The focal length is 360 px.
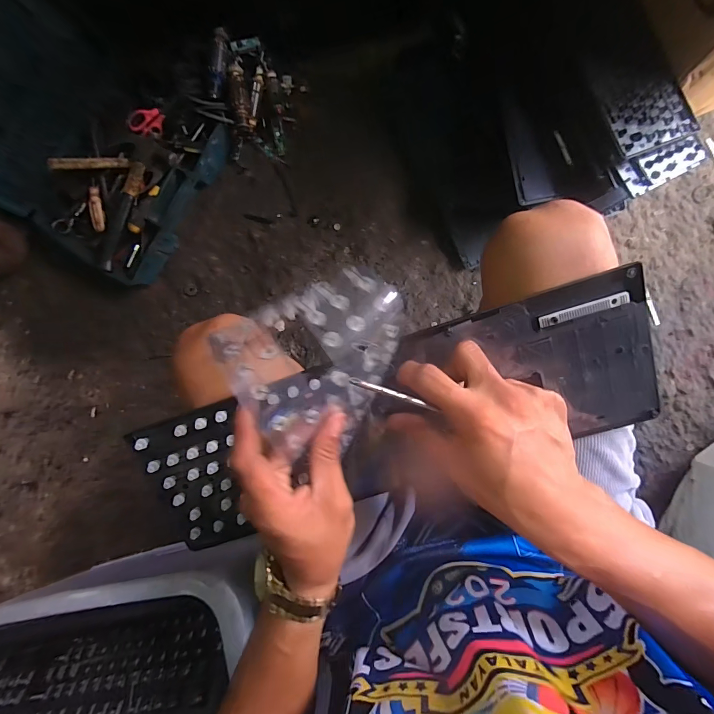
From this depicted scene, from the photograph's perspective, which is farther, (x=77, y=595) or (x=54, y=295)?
(x=54, y=295)

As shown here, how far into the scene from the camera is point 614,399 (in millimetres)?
292

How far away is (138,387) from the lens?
33.12 inches

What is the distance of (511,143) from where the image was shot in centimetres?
58.9

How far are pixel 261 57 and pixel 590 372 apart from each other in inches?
31.99

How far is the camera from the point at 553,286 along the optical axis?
0.904ft

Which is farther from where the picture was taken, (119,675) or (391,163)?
(391,163)

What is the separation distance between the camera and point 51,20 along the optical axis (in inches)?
26.43

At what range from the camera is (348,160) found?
0.77 meters

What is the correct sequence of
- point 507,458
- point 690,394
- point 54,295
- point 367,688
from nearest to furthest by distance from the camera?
point 507,458 < point 367,688 < point 690,394 < point 54,295

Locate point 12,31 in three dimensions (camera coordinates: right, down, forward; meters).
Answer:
(-0.628, -0.592, 0.652)

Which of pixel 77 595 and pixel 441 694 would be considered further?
pixel 77 595

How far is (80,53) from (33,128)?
0.18m

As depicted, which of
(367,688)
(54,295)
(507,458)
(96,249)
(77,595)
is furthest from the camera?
(54,295)

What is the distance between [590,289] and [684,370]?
61.0cm

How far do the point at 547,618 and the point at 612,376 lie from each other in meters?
0.20

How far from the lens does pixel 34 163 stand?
738 mm

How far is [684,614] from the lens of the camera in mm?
222

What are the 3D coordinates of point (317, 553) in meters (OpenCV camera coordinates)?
(-0.027, 0.133, 0.242)

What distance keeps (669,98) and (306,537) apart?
753 mm

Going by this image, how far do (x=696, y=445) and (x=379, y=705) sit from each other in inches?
28.61

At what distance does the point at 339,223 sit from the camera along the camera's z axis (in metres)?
0.78

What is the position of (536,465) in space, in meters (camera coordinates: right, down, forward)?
(0.114, 0.069, 0.228)
